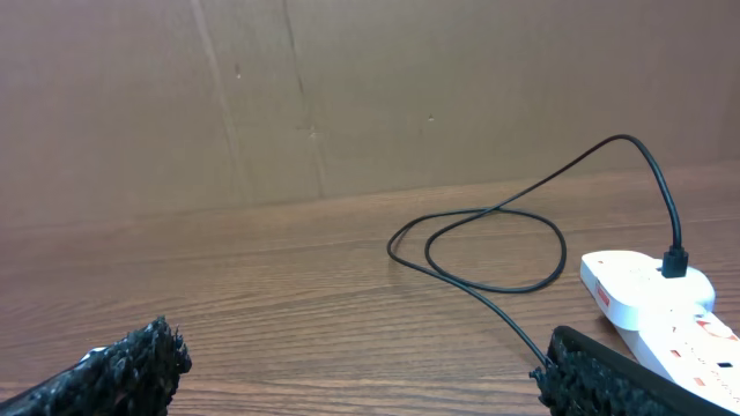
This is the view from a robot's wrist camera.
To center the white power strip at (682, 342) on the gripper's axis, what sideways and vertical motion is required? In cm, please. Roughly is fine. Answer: 22 cm right; 12 cm down
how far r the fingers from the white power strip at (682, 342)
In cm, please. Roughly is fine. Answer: 28 cm
